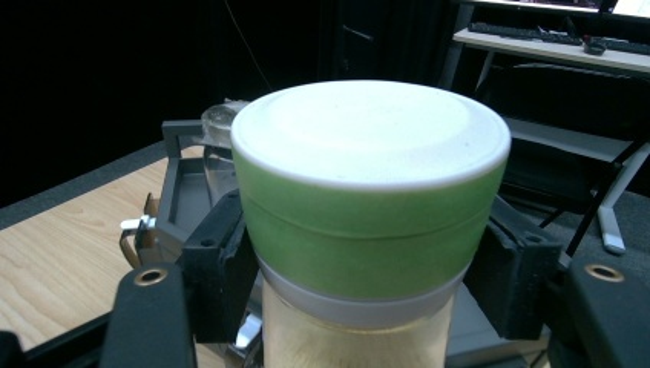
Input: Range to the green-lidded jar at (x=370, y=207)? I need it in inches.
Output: 2 in
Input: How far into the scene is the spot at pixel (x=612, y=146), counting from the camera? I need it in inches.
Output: 45 in
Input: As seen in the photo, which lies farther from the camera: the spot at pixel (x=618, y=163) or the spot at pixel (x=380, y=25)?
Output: The spot at pixel (x=380, y=25)
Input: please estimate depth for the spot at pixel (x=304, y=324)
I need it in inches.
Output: 3 in
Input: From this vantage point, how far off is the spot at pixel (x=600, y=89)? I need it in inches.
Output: 32 in
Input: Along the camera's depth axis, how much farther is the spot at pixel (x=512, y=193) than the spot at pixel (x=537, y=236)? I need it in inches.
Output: 40 in
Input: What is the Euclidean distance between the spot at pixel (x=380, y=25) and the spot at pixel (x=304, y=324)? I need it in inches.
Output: 69 in
